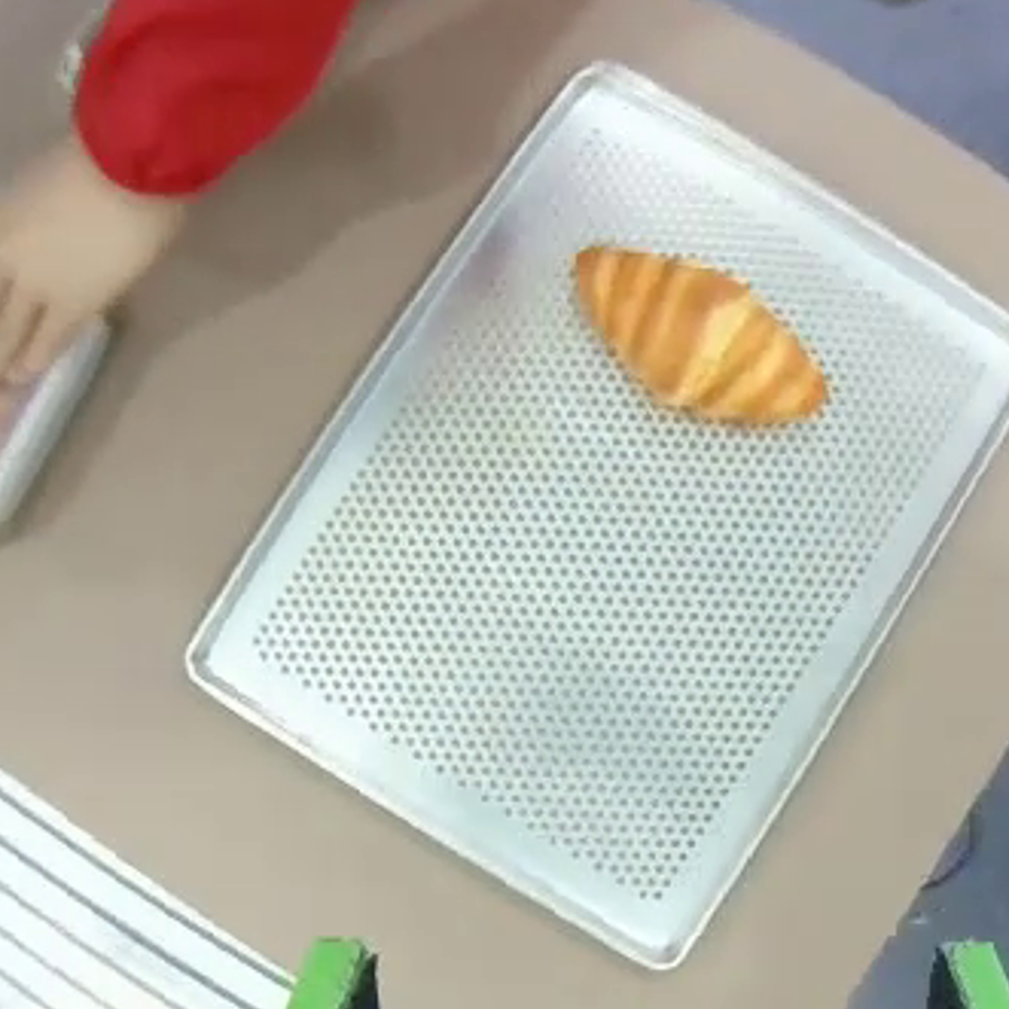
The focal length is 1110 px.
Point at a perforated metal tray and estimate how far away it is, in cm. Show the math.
Position in the image: (568, 620)
Edges: (377, 354), (867, 663)
Size in the image = √((867 − 377)² + (663 − 354)²) = 579 px
Real size ≈ 30.9 cm
Depth = focal length × real size / size in the image = 1110 × 30.9 / 579 = 59.2 cm
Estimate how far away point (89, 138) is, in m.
0.38
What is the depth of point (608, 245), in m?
0.55
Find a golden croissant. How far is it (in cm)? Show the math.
Position in the image: (684, 324)
Edges: (604, 247), (779, 422)
Size in the image = √((779 − 604)² + (422 − 247)²) = 247 px
Real size ≈ 12.8 cm
Depth = focal length × real size / size in the image = 1110 × 12.8 / 247 = 57.5 cm
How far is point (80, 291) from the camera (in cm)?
43.9
